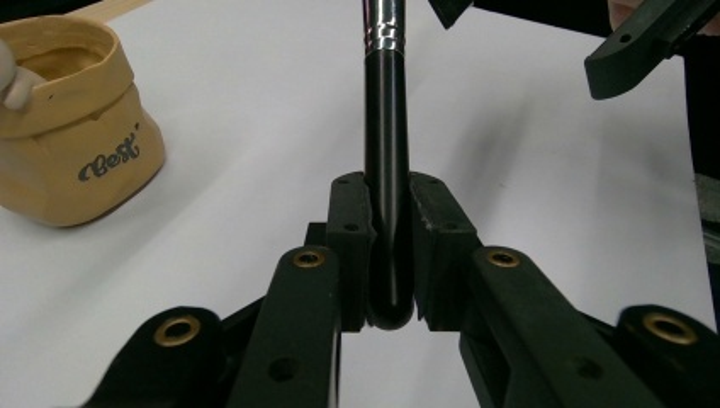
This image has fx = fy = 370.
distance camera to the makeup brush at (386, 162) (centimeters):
9.9
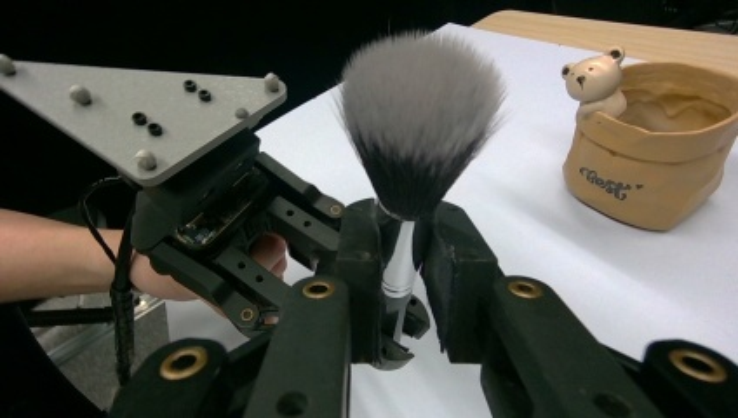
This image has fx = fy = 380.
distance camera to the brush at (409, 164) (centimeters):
7.3
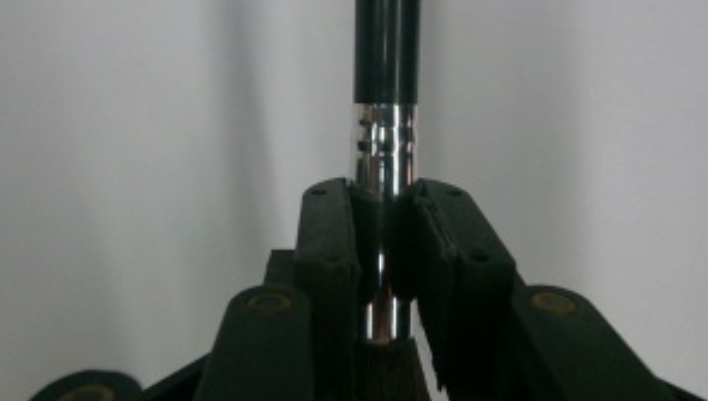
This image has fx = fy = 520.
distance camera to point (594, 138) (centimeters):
17.6
